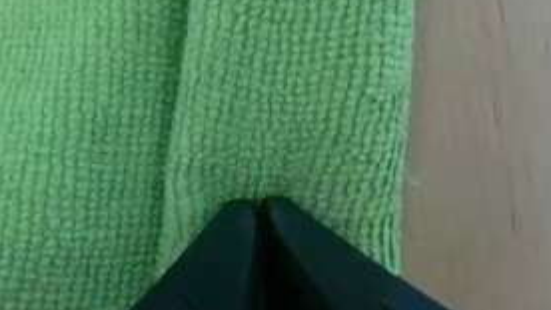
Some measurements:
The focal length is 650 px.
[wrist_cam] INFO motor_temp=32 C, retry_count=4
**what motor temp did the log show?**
The log shows a motor temp of 32 C.

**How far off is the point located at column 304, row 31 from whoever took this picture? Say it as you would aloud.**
One hundred six millimetres.

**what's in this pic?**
A close-up of ribbed green fabric, with dark gripper tips at the bottom and a wood-look surface on the right.

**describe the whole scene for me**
Bright green textured cloth fills the left and middle of the view, with a fold or edge running down it. A light brown wood-look surface shows along the right side. Two dark gripper fingers come up from the bottom, with their tips close together over the cloth.

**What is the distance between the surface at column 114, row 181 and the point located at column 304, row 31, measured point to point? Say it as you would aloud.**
Forty-one millimetres.

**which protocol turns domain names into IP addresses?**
DNS

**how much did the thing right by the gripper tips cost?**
Can't tell its price from a photo.

